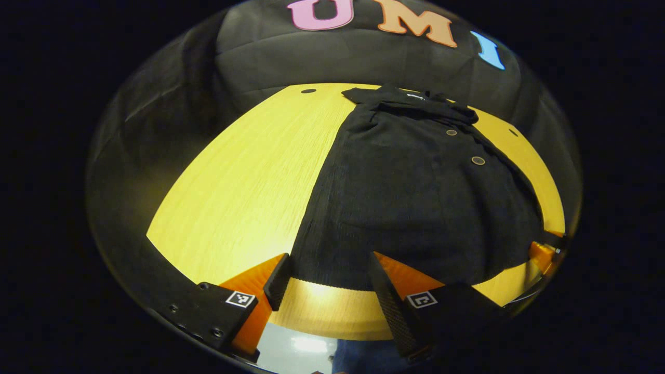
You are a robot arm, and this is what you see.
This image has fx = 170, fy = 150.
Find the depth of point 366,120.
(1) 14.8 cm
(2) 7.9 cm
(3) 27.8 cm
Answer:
3
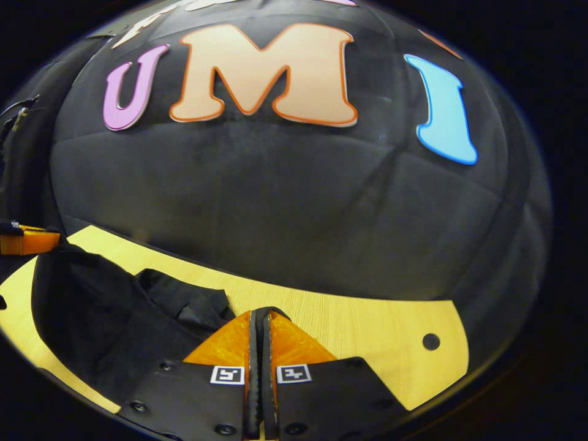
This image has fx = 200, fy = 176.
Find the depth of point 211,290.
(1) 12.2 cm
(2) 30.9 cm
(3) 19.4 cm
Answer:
2
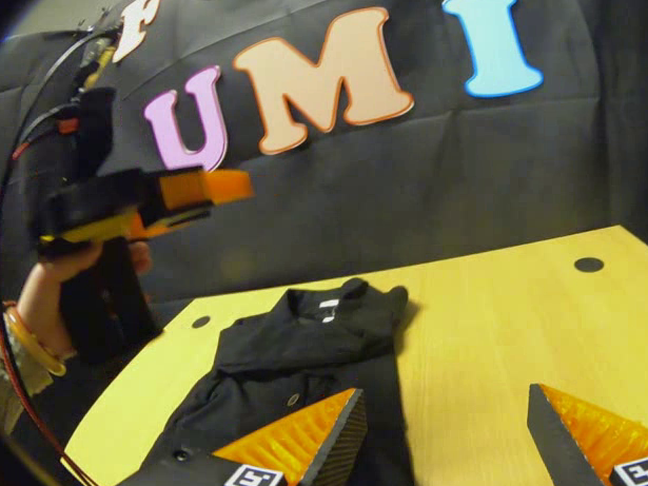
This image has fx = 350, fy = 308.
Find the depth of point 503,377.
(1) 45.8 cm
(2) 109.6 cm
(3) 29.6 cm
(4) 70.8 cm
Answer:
3
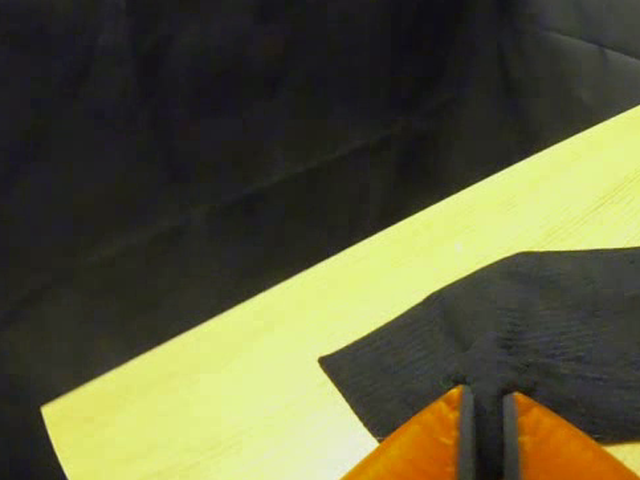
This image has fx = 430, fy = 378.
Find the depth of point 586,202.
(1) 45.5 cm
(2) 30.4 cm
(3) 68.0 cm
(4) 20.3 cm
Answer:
4
